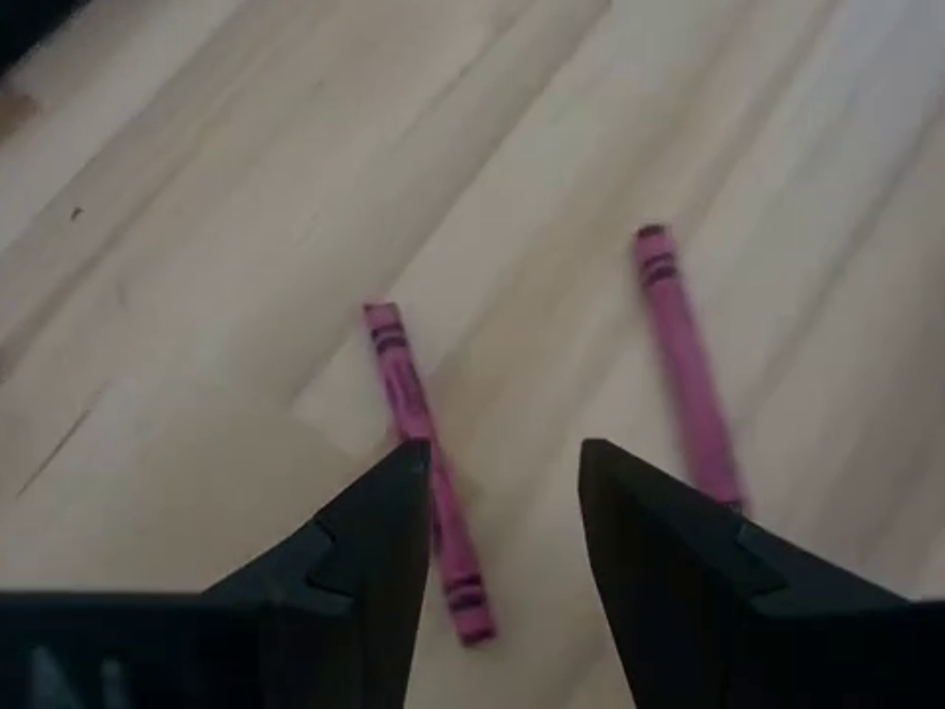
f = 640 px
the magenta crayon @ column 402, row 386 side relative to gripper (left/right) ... Left
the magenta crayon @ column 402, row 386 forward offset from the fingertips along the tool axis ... 44 millimetres
